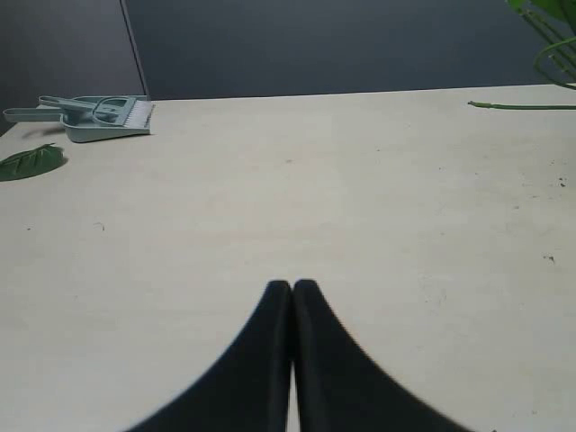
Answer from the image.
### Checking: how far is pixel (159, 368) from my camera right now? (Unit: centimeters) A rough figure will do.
30 cm

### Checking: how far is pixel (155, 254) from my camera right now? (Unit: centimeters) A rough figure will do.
39 cm

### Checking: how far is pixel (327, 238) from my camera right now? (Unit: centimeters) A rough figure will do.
40 cm

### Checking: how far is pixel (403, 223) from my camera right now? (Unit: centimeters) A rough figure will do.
41 cm

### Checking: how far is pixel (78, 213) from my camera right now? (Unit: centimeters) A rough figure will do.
45 cm

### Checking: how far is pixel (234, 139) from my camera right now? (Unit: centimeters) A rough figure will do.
57 cm

